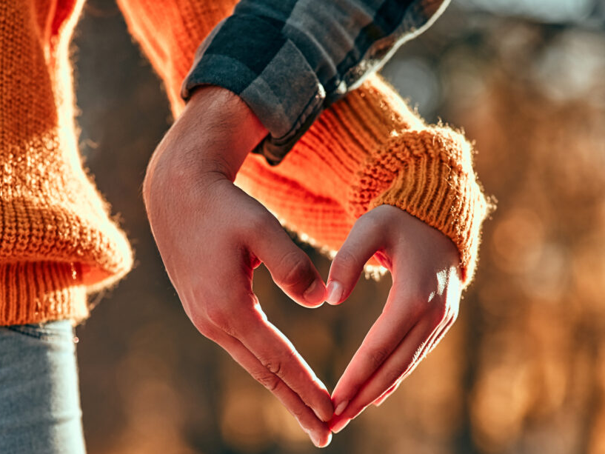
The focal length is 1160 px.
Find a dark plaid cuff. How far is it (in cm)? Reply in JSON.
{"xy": [261, 78], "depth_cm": 62.0}
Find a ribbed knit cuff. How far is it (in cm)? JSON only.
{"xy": [427, 187], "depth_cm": 59.1}
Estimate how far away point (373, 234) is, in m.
0.56
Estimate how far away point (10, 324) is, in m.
0.63
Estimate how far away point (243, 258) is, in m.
0.56
